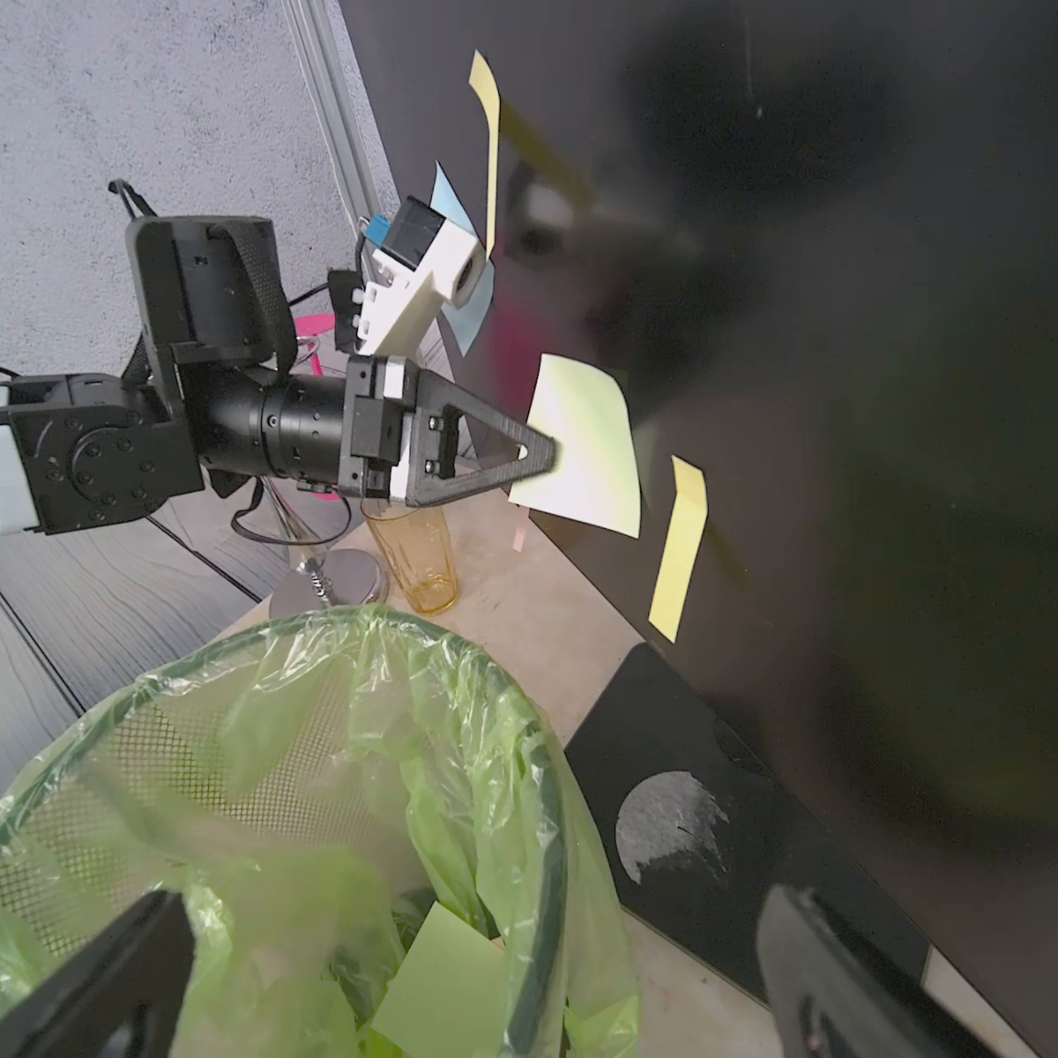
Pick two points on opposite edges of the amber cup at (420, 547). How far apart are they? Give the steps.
Physical size ≈ 7.3 cm
Edges: (386, 564), (450, 534)
Size in the image = sqrt((450 - 386)^2 + (564 - 534)^2) = 71 px
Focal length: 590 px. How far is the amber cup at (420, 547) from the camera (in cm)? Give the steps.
Distance = focal length * physical size / size in the image = 590 * 7.3 / 71 = 60.7 cm
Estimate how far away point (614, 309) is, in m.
0.231
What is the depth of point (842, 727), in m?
0.204
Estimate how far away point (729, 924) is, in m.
0.371
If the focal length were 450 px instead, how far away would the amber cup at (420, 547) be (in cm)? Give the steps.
Distance = focal length * physical size / size in the image = 450 * 7.3 / 71 = 46.3 cm
